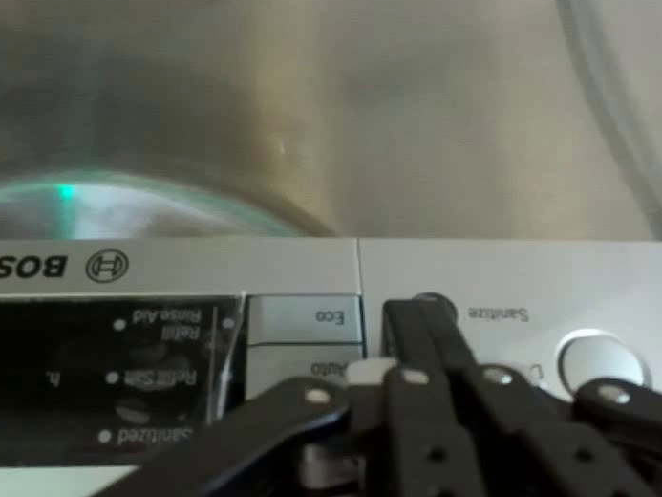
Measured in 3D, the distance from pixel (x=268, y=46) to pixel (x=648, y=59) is 157 millimeters.
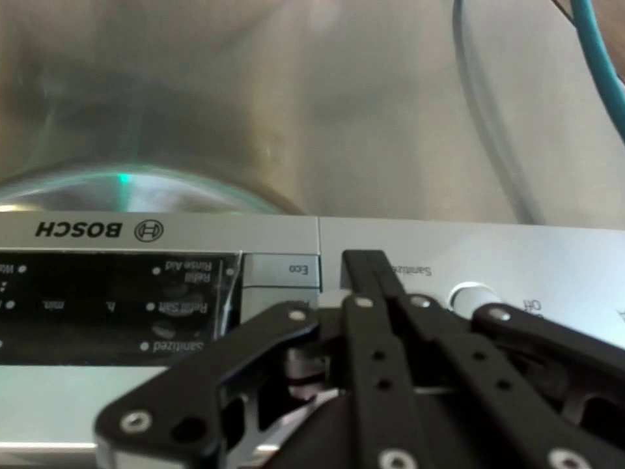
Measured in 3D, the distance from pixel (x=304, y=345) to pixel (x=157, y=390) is 39 millimeters.
